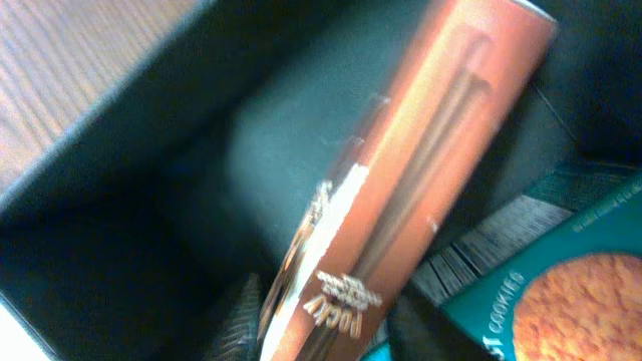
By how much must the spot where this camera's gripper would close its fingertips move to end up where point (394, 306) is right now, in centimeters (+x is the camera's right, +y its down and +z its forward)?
(1.8, -0.5, -1.9)

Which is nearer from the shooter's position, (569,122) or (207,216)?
(569,122)

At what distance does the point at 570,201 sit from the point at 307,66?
0.118 m

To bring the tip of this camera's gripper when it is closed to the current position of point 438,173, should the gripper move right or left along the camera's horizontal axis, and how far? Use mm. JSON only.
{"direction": "right", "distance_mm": 25}

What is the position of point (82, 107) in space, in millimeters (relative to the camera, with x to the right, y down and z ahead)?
(-122, -37, 167)

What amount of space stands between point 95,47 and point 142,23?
28 mm

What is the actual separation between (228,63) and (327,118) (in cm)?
5.5

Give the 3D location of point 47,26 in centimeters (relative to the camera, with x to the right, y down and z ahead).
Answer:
(-13.8, -7.8, 16.4)

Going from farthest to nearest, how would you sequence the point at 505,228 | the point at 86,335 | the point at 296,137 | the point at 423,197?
1. the point at 296,137
2. the point at 505,228
3. the point at 86,335
4. the point at 423,197

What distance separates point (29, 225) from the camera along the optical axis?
0.107 metres

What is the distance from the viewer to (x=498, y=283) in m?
0.110

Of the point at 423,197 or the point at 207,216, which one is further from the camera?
the point at 207,216

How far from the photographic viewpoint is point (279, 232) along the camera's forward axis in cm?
16.1

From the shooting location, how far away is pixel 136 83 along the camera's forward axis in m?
0.084

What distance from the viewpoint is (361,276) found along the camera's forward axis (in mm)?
72

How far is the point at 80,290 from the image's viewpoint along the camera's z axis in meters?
0.109

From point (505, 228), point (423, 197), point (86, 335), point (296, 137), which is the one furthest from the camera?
point (296, 137)

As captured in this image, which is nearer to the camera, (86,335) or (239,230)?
(86,335)

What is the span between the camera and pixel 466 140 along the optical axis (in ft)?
0.215

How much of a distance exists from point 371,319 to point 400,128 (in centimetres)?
4.3

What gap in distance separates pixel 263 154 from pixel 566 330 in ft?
0.444

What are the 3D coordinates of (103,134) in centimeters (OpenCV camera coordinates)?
(-6.2, -1.3, 9.3)

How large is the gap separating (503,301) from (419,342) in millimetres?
63

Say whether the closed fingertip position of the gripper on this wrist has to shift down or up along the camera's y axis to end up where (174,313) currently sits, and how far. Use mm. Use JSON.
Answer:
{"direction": "down", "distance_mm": 22}

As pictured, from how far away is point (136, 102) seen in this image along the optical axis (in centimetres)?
9.2

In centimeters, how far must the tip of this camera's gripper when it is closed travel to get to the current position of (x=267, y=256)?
7.4

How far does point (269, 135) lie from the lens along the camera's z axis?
0.156 metres
